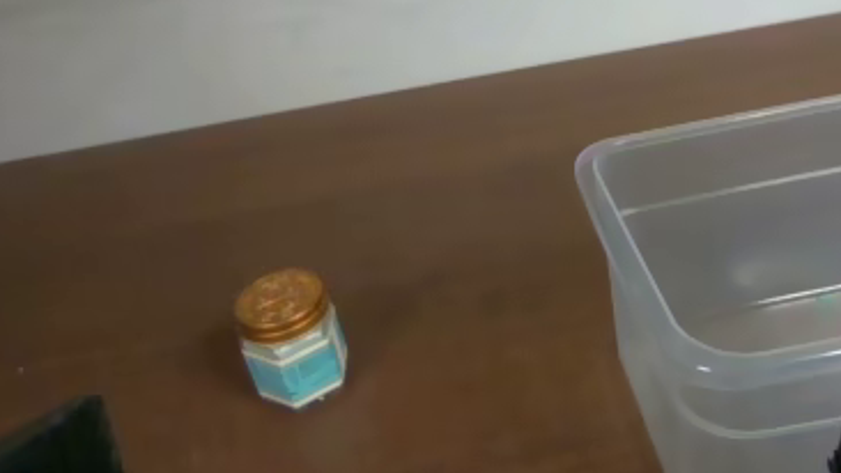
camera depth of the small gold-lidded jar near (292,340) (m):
0.314
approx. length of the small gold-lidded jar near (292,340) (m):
0.060
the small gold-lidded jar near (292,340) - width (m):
0.041
